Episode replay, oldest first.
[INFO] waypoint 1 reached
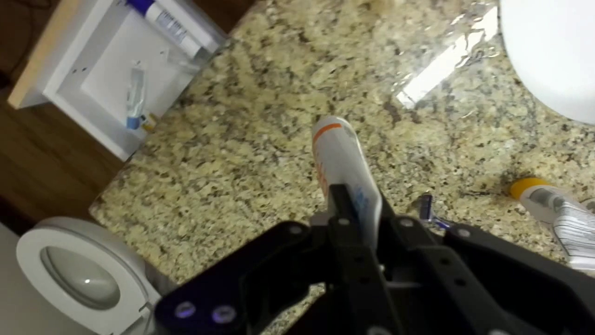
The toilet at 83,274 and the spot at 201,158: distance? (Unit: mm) Around 1024 mm
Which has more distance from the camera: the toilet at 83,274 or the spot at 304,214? The toilet at 83,274
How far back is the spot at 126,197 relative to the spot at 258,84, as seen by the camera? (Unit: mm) Around 78 mm
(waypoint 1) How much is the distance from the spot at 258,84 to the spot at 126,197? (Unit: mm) Around 250 mm
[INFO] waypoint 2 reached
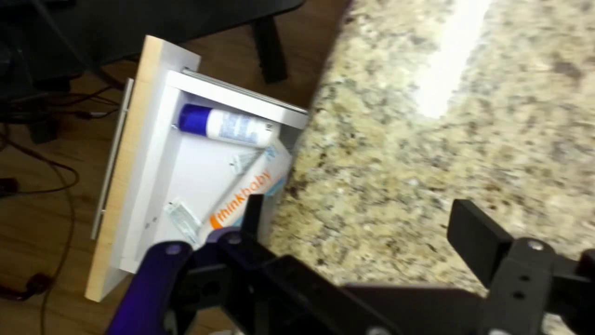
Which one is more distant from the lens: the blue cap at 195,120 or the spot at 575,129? The blue cap at 195,120
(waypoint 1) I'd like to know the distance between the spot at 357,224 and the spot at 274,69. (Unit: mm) Around 301 mm
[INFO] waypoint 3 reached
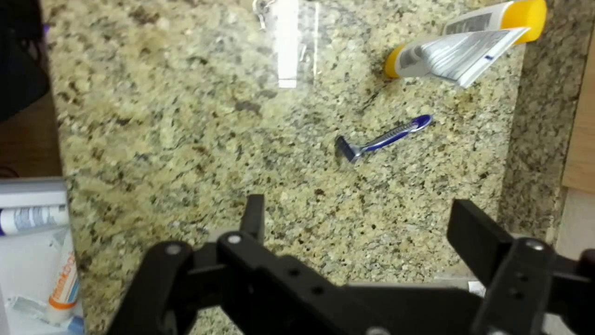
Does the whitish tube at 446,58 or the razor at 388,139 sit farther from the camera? The razor
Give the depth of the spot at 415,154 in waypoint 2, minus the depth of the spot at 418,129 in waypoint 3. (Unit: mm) -113 mm
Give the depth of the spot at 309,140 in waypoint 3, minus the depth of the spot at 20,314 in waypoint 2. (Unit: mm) -939 mm
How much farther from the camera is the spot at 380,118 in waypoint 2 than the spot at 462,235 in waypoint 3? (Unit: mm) 155 mm
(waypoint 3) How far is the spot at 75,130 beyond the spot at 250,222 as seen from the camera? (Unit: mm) Around 214 mm
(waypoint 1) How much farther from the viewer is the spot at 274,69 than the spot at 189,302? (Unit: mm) Around 305 mm
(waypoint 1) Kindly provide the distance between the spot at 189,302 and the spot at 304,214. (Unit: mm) Around 373 mm
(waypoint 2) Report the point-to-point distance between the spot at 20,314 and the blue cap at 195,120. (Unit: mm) Around 1497 mm
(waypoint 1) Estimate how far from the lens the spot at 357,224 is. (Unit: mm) Around 127 mm
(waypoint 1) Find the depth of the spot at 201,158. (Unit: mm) Around 443 mm
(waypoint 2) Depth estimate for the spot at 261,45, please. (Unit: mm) Around 1028 mm
